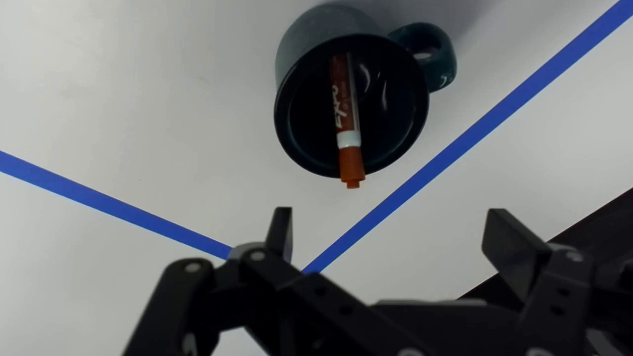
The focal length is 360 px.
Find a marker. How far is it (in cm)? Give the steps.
Pixel: (341, 72)
Opposite edges: (334, 122), (358, 120)
Size in pixels = √((358 - 334)² + (122 - 120)²) = 24 px
Actual size ≈ 1.7 cm
Depth = focal length · actual size / size in pixels = 360 · 1.7 / 24 = 25.5 cm
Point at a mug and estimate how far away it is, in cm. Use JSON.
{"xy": [405, 62], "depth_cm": 22.0}
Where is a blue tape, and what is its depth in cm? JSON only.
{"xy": [592, 37], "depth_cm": 32.8}
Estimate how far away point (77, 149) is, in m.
0.32
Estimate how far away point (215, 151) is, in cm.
34.5
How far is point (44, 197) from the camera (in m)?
0.35
